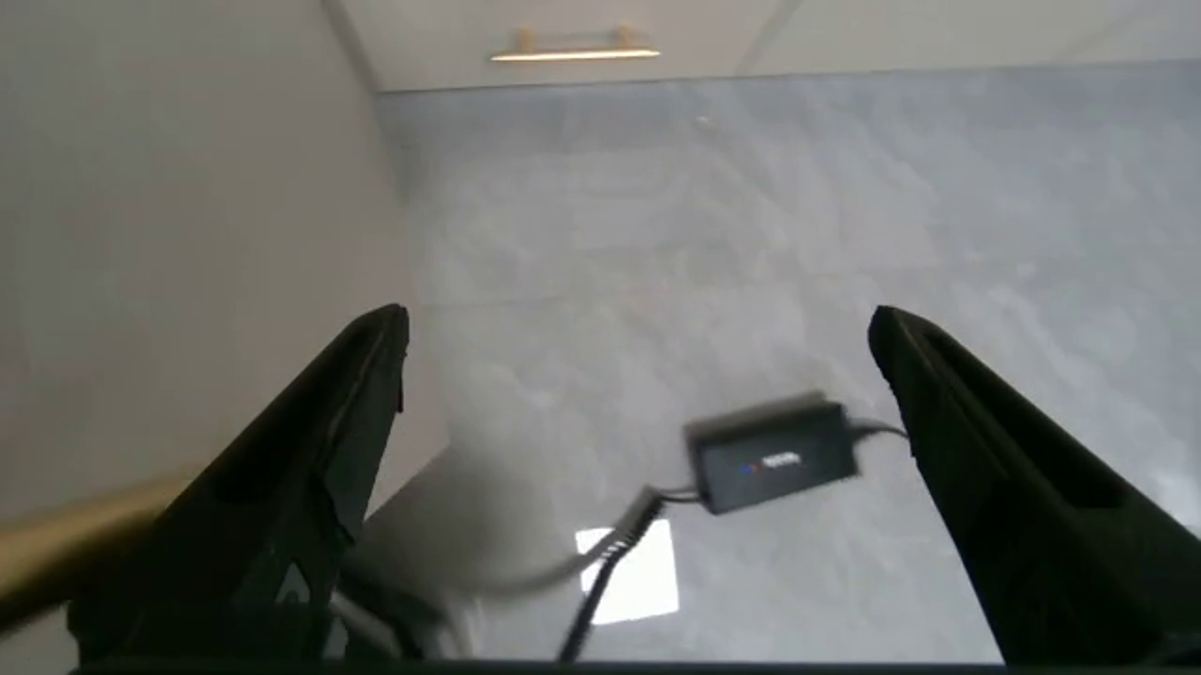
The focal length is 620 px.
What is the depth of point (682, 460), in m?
0.79
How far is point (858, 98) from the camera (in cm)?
88.2
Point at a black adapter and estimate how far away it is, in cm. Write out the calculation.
Pixel: (770, 452)
Endpoints: (695, 473), (850, 429)
Span in pixels = √((850 - 695)² + (473 - 429)²) = 161 px
Real span ≈ 20.0 cm
Depth = focal length × real span / span in pixels = 620 × 20.0 / 161 = 77.0 cm
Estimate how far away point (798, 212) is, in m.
0.85
